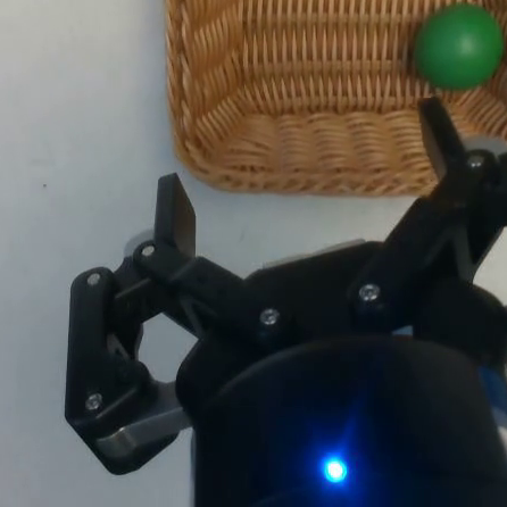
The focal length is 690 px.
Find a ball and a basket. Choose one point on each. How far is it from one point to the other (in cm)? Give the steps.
Ball: pixel (458, 43), depth ≈ 34.2 cm
Basket: pixel (297, 89), depth ≈ 39.3 cm
Offset in the image plane ≈ 7.3 cm
Depth offset = 39.3 - 34.2 = 5.1 cm
Straight-line distance = sqrt(offset in the image plane^2 + depth offset^2) = sqrt(7.3^2 + 5.1^2) = 8.9 cm
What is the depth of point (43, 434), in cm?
58.2
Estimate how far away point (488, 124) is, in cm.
36.4
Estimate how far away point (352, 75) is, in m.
0.384
